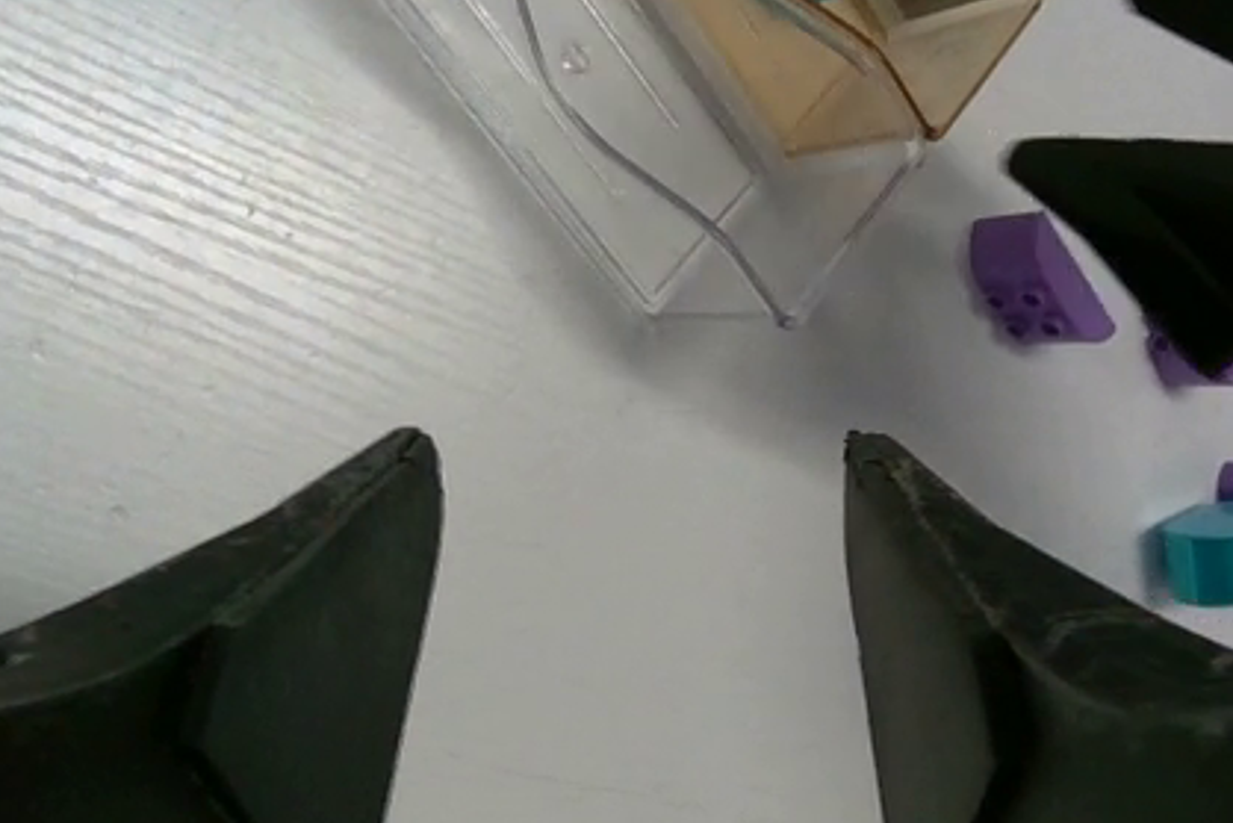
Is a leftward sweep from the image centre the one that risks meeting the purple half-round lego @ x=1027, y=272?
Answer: no
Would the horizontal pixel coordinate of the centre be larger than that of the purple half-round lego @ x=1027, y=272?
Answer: no
